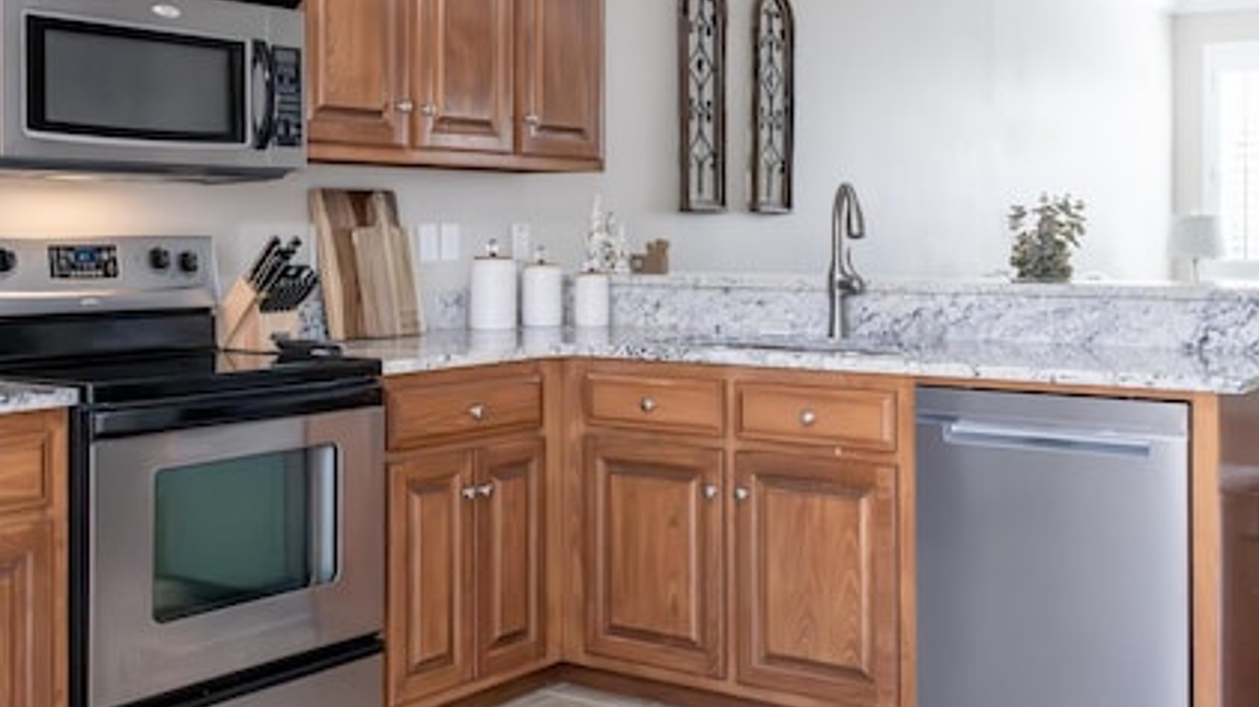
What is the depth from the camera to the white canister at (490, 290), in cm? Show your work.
Edge pixels: (494, 256), (492, 333)
Real size parallel to the image plane ≈ 21.3 cm
Size in the image = √((494 − 492)² + (333 − 256)²) = 77 px
Focal length ≈ 1550 px
Distance from the camera = focal length × real size / size in the image = 1550 × 21.3 / 77 = 428.8 cm
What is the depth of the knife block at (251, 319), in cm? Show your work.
Edge pixels: (216, 315), (298, 315)
Real size parallel to the image plane ≈ 19.1 cm
Size in the image = 298 − 216 = 82 px
Distance from the camera = focal length × real size / size in the image = 1550 × 19.1 / 82 = 361.0 cm
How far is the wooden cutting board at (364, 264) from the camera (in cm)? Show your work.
Edge pixels: (355, 188), (376, 339)
Real size parallel to the image plane ≈ 39.6 cm
Size in the image = √((376 − 355)² + (339 − 188)²) = 152 px
Distance from the camera = focal length × real size / size in the image = 1550 × 39.6 / 152 = 403.8 cm
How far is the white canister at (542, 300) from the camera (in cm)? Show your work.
Edge pixels: (542, 263), (542, 329)
Real size parallel to the image plane ≈ 18.7 cm
Size in the image = 329 − 263 = 66 px
Distance from the camera = focal length × real size / size in the image = 1550 × 18.7 / 66 = 439.2 cm
